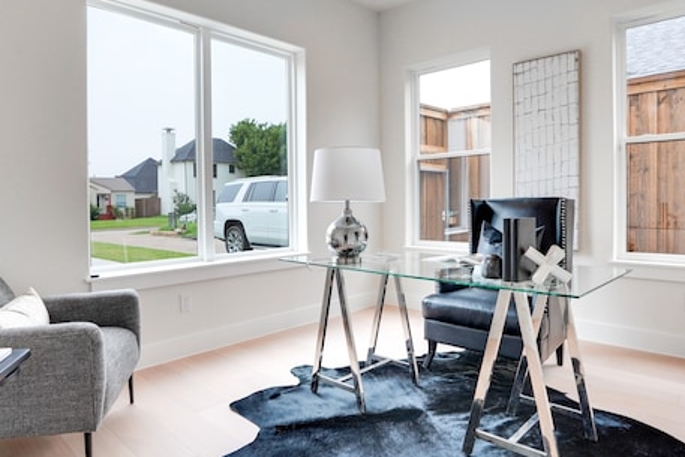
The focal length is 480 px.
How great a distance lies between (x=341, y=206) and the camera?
436 cm

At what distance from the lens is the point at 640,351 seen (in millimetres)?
3381

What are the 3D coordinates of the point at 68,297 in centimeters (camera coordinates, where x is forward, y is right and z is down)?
(231, -135, 34)

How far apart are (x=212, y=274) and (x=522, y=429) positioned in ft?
7.20

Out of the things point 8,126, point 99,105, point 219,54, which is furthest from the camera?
point 219,54

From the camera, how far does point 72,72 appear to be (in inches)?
104

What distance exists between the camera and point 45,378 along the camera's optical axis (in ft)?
5.67

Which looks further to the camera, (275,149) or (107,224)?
(275,149)

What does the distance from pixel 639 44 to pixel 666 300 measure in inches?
70.1

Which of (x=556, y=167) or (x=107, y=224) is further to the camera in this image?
(x=556, y=167)

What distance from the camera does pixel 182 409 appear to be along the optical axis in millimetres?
2428

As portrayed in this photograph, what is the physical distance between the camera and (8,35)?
2.40 meters

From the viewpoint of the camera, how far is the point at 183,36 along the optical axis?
333 centimetres

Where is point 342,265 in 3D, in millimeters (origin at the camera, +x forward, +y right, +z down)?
(2426, -4, 189)

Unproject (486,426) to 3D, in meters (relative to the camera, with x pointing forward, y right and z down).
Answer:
(2.26, 0.66, 0.92)

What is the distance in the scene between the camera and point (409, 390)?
8.75ft

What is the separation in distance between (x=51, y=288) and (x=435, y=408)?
7.07ft

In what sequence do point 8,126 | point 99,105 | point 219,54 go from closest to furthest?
point 8,126
point 99,105
point 219,54

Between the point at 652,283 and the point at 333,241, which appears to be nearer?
the point at 333,241

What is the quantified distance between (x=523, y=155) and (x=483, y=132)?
0.52 metres

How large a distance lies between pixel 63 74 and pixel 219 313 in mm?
1829

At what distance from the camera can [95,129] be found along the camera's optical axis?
9.49ft

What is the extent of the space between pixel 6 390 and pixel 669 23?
4.29 m
